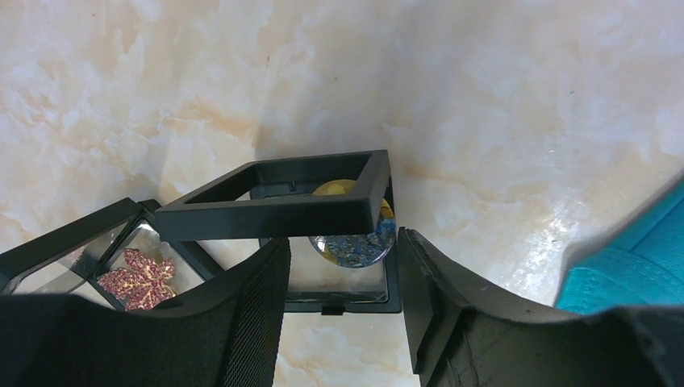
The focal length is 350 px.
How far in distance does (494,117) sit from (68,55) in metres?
0.220

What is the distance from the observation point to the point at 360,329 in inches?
7.41

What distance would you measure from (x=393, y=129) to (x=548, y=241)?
8.7 centimetres

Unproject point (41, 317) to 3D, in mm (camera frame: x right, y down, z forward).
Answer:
(-30, 12, 34)

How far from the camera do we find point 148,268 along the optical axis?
0.193m

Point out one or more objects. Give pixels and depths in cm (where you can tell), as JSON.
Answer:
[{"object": "brooch", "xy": [137, 278], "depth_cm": 19.4}, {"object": "round blue-and-yellow trinket", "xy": [355, 242]}]

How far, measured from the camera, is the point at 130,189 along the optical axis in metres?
0.197

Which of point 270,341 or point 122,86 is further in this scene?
point 122,86

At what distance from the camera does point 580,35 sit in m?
0.137

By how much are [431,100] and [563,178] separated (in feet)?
0.218

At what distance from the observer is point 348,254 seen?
163 millimetres

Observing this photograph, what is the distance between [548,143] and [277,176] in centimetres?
12.1

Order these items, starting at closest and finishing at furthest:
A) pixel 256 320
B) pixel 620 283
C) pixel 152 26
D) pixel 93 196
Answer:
pixel 256 320, pixel 620 283, pixel 152 26, pixel 93 196

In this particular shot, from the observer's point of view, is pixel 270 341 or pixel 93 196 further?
pixel 93 196

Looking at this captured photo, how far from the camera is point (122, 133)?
18.9cm

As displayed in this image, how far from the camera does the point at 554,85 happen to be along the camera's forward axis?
14.3cm

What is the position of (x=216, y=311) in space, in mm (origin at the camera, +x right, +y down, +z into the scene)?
(-26, 24, 69)

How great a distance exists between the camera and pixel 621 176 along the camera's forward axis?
0.476ft
